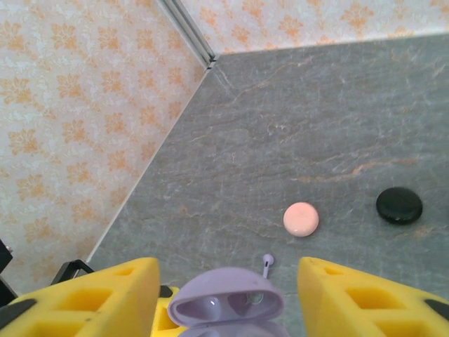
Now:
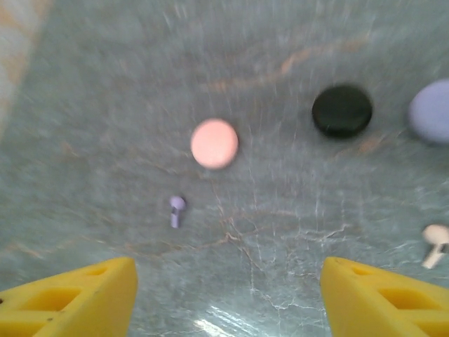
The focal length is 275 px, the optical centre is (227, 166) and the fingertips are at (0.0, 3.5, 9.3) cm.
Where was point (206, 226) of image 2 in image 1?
[289, 280]
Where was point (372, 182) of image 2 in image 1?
[425, 260]
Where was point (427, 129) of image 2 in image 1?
out of view
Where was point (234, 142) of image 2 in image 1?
[316, 220]
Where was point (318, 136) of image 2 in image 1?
[380, 222]
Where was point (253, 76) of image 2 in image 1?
[331, 176]
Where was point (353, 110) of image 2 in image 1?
[408, 206]
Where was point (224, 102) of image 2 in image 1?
[309, 191]
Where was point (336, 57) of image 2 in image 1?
[394, 169]
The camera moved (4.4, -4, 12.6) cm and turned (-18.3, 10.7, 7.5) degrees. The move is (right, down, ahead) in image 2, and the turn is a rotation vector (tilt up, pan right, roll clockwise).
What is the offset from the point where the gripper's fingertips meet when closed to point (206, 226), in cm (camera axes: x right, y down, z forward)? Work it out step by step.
In image 1: (289, 280)
Lens distortion: small
Without the rotation = (289, 280) rotated by (18.3, -10.7, -7.5) degrees = (241, 180)
Shift in y = 180 - 226 = -46 px
Pixels from centre = 180 - 166 = 14 px
Depth = (focal length * move down - pixels from centre * move ahead) / shift = (275 * (-4) - 14 * 12.6) / (-46) = (-1100 - 176.4) / (-46) = -1276.4 / (-46) = 27.7 cm
Right of the camera = (x - centre x) * depth / focal length = (206 - 227) * 27.7 / 275 = -2.1 cm
Down from the camera = (y - centre y) * depth / focal length = (226 - 166) * 27.7 / 275 = 6.0 cm
From the fingertips = (right, down, depth) - fingertips = (-2.1, 6.0, 27.7) - (0.0, 3.5, 9.3) = (-2.1, 2.5, 18.4) cm
Would closing now pinch that exact spot? no
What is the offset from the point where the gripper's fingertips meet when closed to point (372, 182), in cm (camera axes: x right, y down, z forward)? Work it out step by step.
In image 1: (425, 260)
Lens distortion: small
Without the rotation = (425, 260) rotated by (18.3, -10.7, -7.5) degrees = (353, 145)
Shift in y = 145 - 182 = -37 px
Pixels from centre = 145 - 166 = -21 px
Depth = (focal length * move down - pixels from centre * move ahead) / shift = (275 * (-4) - (-21) * 12.6) / (-37) = (-1100 - (-264.6)) / (-37) = -835.4 / (-37) = 22.6 cm
Right of the camera = (x - centre x) * depth / focal length = (372 - 227) * 22.6 / 275 = 11.9 cm
Down from the camera = (y - centre y) * depth / focal length = (182 - 166) * 22.6 / 275 = 1.3 cm
From the fingertips = (right, down, depth) - fingertips = (11.9, 1.3, 22.6) - (0.0, 3.5, 9.3) = (11.9, -2.2, 13.3) cm
Would closing now pinch that exact spot? no
